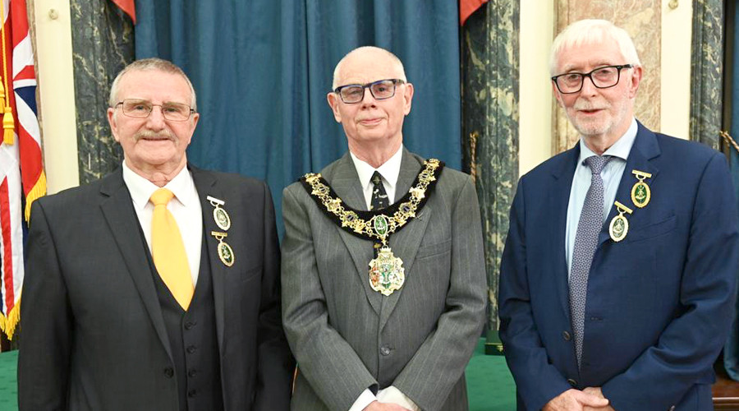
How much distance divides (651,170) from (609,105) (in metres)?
0.22

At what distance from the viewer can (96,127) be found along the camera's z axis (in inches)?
146

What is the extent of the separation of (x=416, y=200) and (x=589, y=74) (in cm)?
62

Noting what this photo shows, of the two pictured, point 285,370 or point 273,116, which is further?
point 273,116

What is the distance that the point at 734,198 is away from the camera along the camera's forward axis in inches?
73.3

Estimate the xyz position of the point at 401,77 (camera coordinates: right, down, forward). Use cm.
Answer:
(10, -39, 204)

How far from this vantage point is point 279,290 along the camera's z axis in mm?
2199

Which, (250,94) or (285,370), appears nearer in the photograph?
(285,370)

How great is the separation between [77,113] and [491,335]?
2578mm

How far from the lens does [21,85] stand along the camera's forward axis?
11.7ft

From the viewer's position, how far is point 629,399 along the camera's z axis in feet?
5.99

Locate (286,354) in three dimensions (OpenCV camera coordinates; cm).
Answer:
(-27, 48, 215)

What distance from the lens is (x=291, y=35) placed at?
3729mm

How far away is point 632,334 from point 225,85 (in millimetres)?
2762

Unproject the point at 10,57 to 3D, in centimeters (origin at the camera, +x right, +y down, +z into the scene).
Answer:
(-195, -80, 360)

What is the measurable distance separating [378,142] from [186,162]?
610 mm

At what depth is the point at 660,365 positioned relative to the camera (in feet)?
5.91

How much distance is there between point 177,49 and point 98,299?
232cm

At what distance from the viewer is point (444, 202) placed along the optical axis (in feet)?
6.73

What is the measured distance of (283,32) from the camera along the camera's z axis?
3730 millimetres

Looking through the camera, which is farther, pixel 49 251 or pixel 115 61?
pixel 115 61
